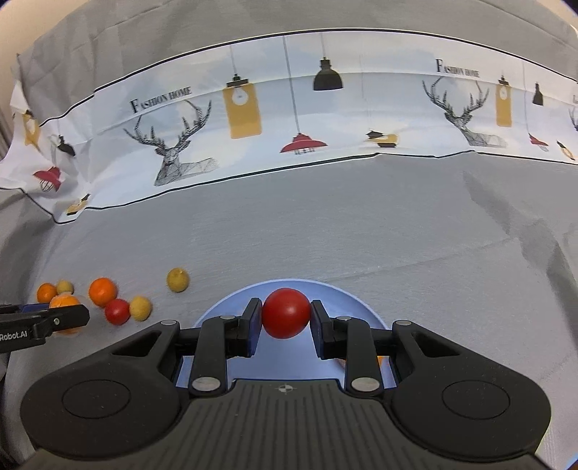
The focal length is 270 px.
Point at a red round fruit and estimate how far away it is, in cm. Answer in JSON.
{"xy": [286, 313], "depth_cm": 12.7}
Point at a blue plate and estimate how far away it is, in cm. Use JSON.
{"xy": [345, 296], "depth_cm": 25.2}
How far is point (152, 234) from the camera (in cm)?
37.0
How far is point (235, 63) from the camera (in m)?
0.420
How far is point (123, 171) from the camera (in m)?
0.490
